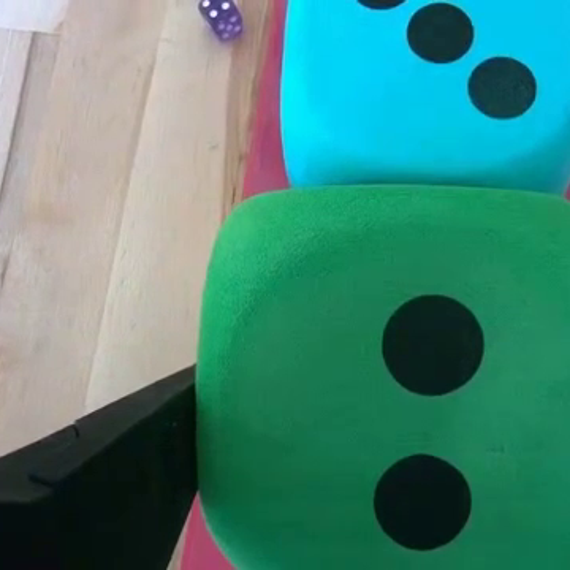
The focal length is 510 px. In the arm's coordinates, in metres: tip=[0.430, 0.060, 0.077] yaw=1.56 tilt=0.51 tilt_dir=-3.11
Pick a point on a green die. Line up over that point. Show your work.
Green die: pixel (415, 372)
Where the gripper would land: (409, 378)
Error right in the picture: about 0.000 m
Error up in the picture: about 0.002 m
Picture right, in the arm's axes = (cos(yaw), sin(yaw)) = (cos(1.56), sin(1.56)) = (0.011, 1.000)
Picture up, in the arm's axes = (-sin(yaw), cos(yaw)) = (-1.000, 0.011)
Move = error right * picture right + error up * picture up = 0.000 * (0.011, 1.000) + 0.002 * (-1.000, 0.011) = (-0.002, 0.000) m
Goal = tip + move = (0.430, 0.060) + (-0.002, 0.000) = (0.428, 0.060) m
Distance to move = sqrt((-0.002)^2 + 0.000^2) = 0.002 m
Lined up already (within 0.02 m)? 0.002 < 0.02, so yes
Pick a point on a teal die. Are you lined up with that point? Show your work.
Teal die: pixel (433, 87)
Where the gripper would land: (409, 378)
Error right in the picture: about 0.008 m
Error up in the picture: about 0.071 m
Picture right, in the arm's axes = (cos(yaw), sin(yaw)) = (cos(1.56), sin(1.56)) = (0.011, 1.000)
Picture up, in the arm's axes = (-sin(yaw), cos(yaw)) = (-1.000, 0.011)
Move = error right * picture right + error up * picture up = 0.008 * (0.011, 1.000) + 0.071 * (-1.000, 0.011) = (-0.071, 0.009) m
Goal = tip + move = (0.430, 0.060) + (-0.071, 0.009) = (0.359, 0.069) m
Distance to move = sqrt((-0.071)^2 + 0.009^2) = 0.072 m
Lined up (within 0.02 m)? 0.072 >= 0.02, so no
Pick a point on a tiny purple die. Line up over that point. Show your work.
Tiny purple die: pixel (228, 30)
Where the gripper would land: (409, 378)
Error right in the picture: about -0.069 m
Error up in the picture: about 0.145 m
Picture right, in the arm's axes = (cos(yaw), sin(yaw)) = (cos(1.56), sin(1.56)) = (0.011, 1.000)
Picture up, in the arm's axes = (-sin(yaw), cos(yaw)) = (-1.000, 0.011)
Move = error right * picture right + error up * picture up = -0.069 * (0.011, 1.000) + 0.145 * (-1.000, 0.011) = (-0.146, -0.067) m
Goal = tip + move = (0.430, 0.060) + (-0.146, -0.067) = (0.284, -0.007) m
Distance to move = sqrt((-0.146)^2 + (-0.067)^2) = 0.161 m
Lined up already (within 0.02 m)? 0.161 >= 0.02, so no
